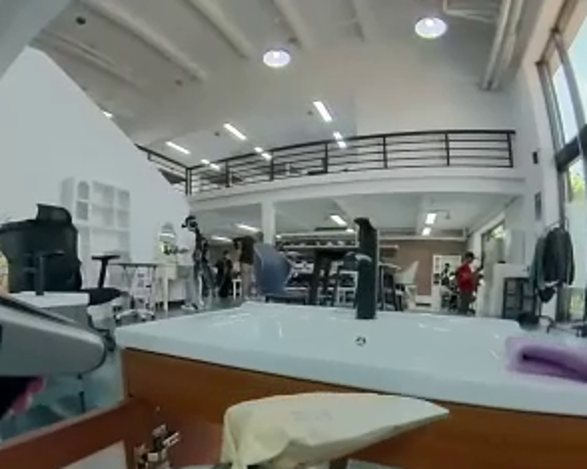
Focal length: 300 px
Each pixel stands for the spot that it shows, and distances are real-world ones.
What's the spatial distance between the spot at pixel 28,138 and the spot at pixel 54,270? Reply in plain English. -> Estimated: 2.04 m.
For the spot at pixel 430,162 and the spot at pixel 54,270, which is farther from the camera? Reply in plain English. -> The more distant is the spot at pixel 430,162.
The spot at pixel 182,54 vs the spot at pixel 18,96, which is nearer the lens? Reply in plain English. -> Should be the spot at pixel 18,96.
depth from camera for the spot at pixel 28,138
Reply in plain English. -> Around 2.78 m.
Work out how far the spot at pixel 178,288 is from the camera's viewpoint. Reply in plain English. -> The camera is 5.28 m from the spot at pixel 178,288.
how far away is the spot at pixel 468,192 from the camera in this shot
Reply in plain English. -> The depth is 5.70 m.
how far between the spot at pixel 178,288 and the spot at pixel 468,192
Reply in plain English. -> Best guess: 5.79 m.
